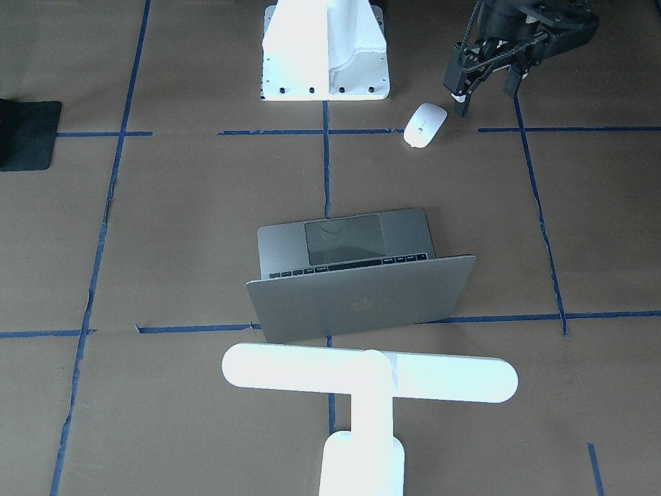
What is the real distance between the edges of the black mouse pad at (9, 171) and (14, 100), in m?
0.16
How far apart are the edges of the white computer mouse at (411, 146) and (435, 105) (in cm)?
10.8
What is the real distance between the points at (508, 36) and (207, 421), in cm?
67.5
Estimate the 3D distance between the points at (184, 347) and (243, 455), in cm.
19.7
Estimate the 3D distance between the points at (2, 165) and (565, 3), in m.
0.98
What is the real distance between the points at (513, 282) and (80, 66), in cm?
97.6
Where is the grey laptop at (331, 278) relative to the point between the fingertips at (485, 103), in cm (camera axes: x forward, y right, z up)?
-5.0, -21.3, -24.5
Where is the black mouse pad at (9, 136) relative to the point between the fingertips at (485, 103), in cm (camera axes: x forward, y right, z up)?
25.2, -84.8, 1.8
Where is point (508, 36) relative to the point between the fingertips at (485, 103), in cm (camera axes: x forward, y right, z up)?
-11.9, -0.2, 3.9
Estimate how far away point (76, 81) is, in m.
1.02
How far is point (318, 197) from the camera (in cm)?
93.4
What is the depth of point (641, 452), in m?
0.78
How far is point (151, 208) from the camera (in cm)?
91.4
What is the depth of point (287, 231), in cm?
88.8
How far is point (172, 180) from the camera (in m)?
0.93
